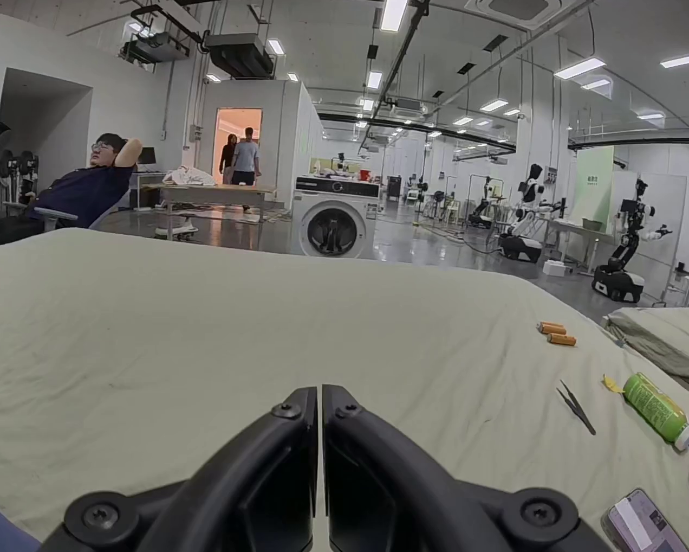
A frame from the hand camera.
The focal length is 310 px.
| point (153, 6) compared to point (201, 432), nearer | point (201, 432) |
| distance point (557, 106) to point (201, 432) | 8.25 m |
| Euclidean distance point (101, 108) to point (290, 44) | 5.79 m |
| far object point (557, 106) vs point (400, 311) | point (557, 106) |
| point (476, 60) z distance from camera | 7.10 m |
